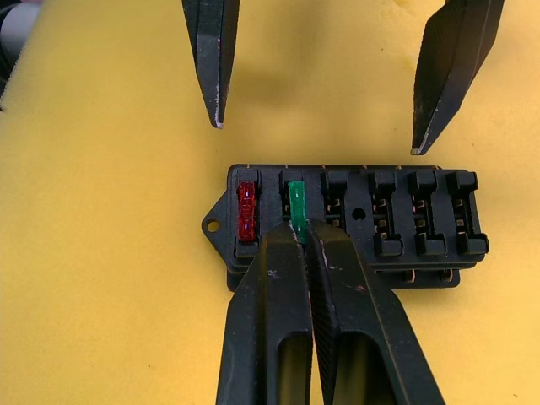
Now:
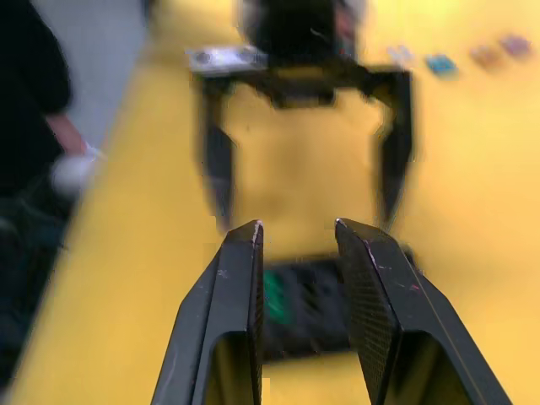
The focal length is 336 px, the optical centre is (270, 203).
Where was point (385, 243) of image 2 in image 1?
on the gripper
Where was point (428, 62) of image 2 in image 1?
out of view
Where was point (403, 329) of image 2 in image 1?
on the gripper
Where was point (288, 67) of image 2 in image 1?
out of view
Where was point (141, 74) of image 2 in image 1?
out of view
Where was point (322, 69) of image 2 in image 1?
out of view
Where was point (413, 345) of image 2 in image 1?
on the gripper
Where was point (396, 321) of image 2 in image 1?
on the gripper
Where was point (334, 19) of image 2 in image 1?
out of view
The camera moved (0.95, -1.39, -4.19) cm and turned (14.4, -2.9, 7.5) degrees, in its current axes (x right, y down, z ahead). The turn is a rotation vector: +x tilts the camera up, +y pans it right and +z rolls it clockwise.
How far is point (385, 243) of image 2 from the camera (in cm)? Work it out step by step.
Match in image 1: it moves with the camera, so can't triangulate
Depth ≈ 7.5 cm
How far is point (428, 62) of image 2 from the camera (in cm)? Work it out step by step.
Match in image 1: out of view, so can't triangulate
Depth ≈ 26.0 cm
